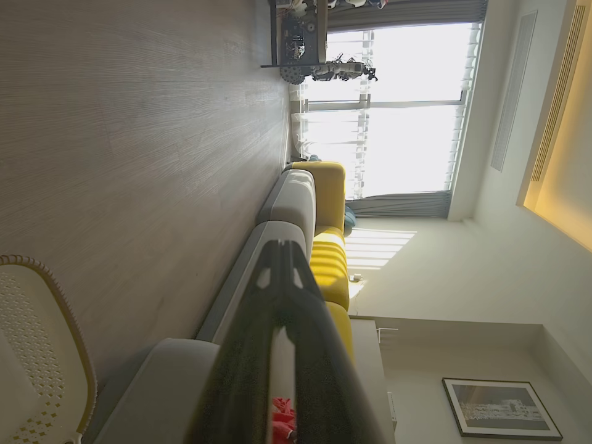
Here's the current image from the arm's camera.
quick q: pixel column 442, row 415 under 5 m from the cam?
Yes.
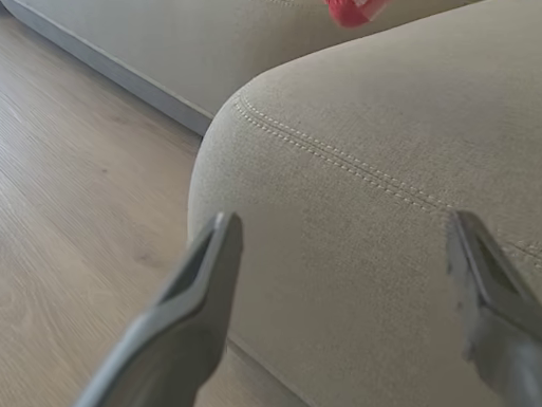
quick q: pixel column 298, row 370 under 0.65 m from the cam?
Yes.
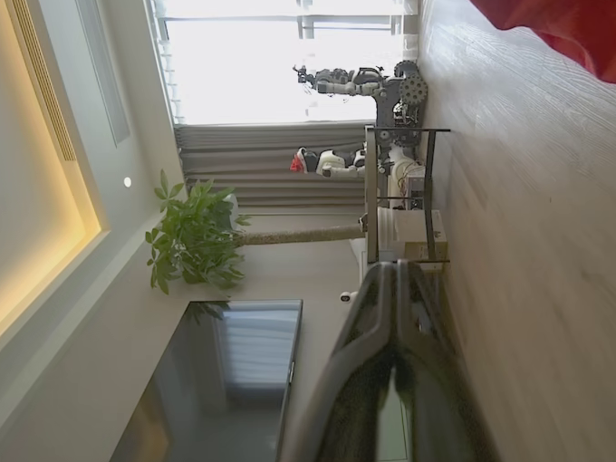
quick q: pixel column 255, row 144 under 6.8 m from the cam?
Yes.
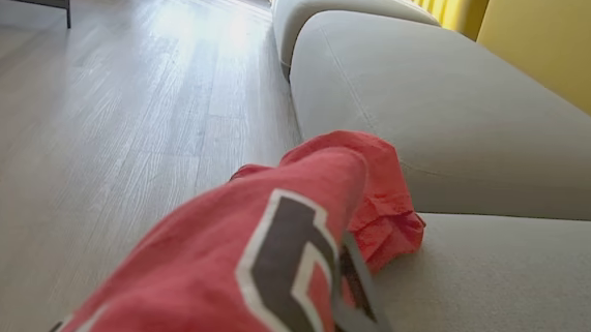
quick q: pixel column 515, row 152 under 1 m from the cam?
Yes.
